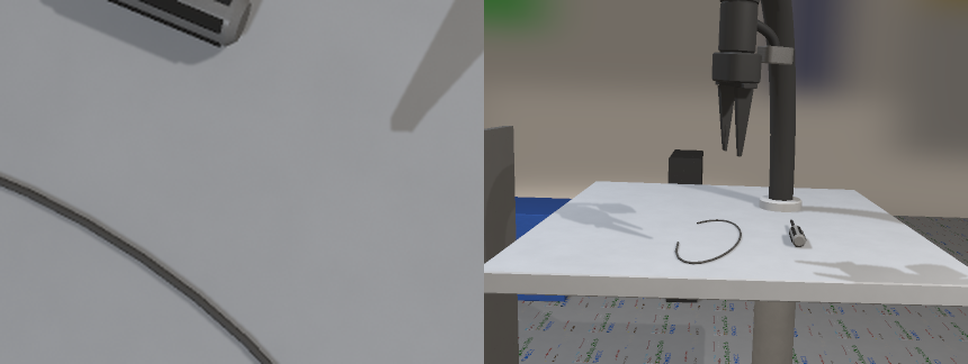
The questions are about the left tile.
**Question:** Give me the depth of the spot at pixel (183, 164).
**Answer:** 11.0 inches, roughly.

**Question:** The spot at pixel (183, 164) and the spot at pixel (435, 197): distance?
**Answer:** The distance is about 3.9 inches.

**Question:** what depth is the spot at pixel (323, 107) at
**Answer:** Somewhere near 10.8 inches.

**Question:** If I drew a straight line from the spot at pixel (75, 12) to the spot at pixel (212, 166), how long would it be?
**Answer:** Somewhere around 3.2 inches.

